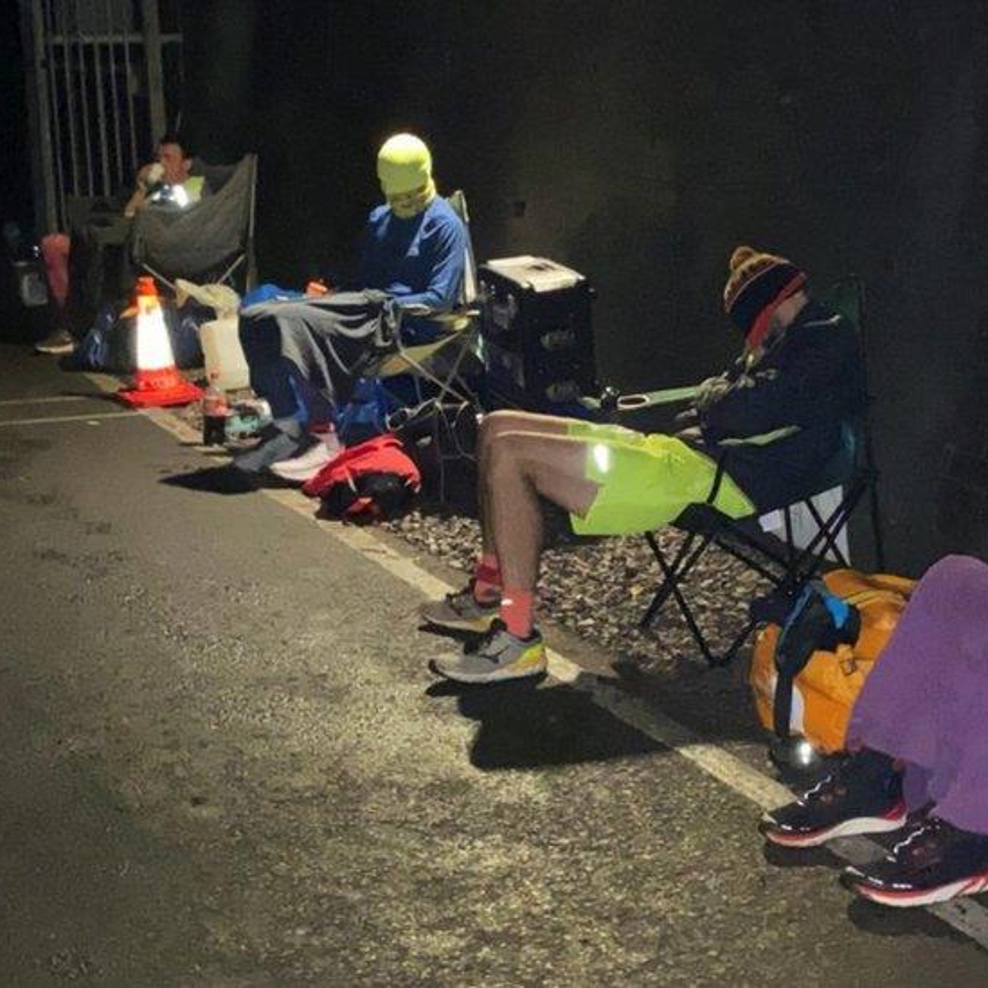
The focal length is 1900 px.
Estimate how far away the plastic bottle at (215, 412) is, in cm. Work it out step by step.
Edge pixels: (213, 385), (213, 446)
Physical size ≈ 29.8 cm
Size in pixels = 446 − 385 = 61 px
Distance = focal length × physical size ÷ size in pixels = 1900 × 29.8 ÷ 61 = 928.2 cm
